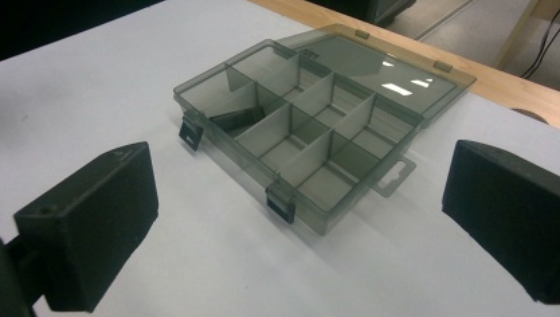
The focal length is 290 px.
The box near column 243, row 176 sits 264mm from the camera.
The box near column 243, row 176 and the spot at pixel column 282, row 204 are 62mm apart.
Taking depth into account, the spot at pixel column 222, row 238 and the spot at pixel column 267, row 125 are 102mm apart.
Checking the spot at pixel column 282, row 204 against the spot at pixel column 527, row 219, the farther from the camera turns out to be the spot at pixel column 282, row 204.
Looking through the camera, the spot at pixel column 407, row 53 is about 370mm away.
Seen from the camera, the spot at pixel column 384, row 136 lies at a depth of 287mm.
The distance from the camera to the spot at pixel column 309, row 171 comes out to 256mm.
